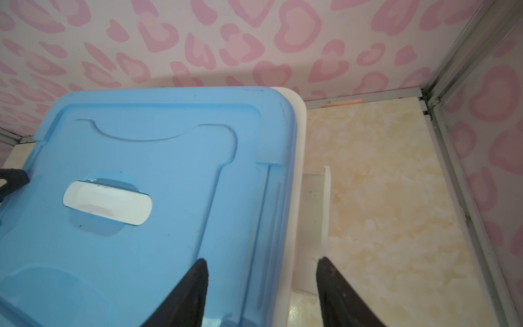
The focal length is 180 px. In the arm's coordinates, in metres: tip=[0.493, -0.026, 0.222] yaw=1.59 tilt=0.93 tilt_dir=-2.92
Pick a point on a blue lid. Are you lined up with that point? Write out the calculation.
Blue lid: at (135, 135)
Where the gripper would land if lowered vertically: (270, 265)
Error right in the image ≈ -0.140 m
Error up in the image ≈ 0.114 m
Image right, in the arm's axes = (cos(yaw), sin(yaw)) = (cos(1.59), sin(1.59)) = (-0.019, 1.000)
Image up, in the arm's axes = (-sin(yaw), cos(yaw)) = (-1.000, -0.019)
Move = error right × image right + error up × image up = -0.140 × (-0.019, 1.000) + 0.114 × (-1.000, -0.019) = (-0.111, -0.142) m
Target = tip + move = (0.493, -0.026) + (-0.111, -0.142) = (0.382, -0.168) m
Distance to move = √((-0.111)² + (-0.142)²) = 0.180 m
Lined up (within 0.02 m)? 0.180 ≥ 0.02, so no
